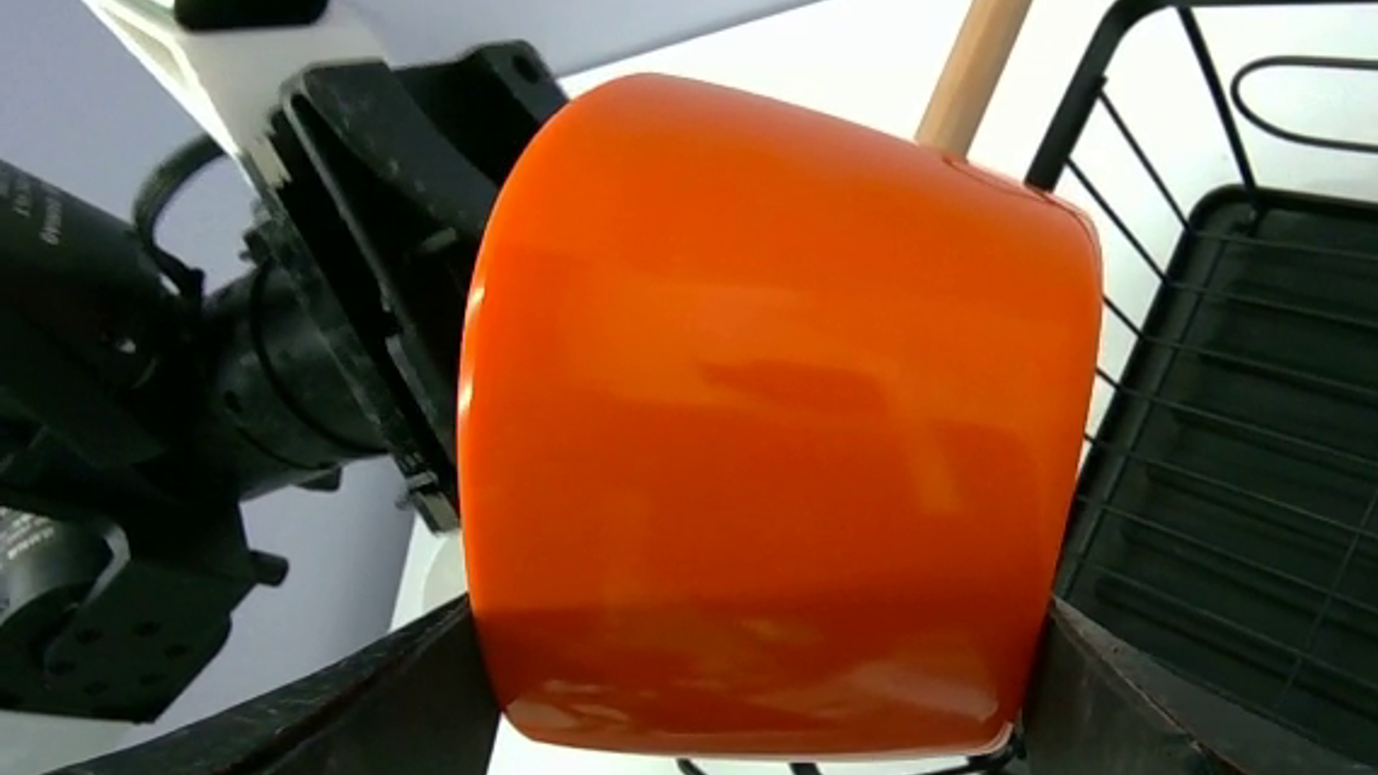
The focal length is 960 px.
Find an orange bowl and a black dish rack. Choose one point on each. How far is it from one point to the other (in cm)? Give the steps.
Orange bowl: pixel (776, 408), depth ~ 11.5 cm
Black dish rack: pixel (1308, 408), depth ~ 40.6 cm
Offset in the image plane ~ 22.5 cm
Depth offset = 40.6 - 11.5 = 29.1 cm
Straight-line distance = sqrt(offset in the image plane**2 + depth offset**2) = sqrt(22.5**2 + 29.1**2) = 36.8 cm
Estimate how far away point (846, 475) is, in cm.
11.6
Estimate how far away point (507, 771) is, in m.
0.74
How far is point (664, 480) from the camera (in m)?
0.12
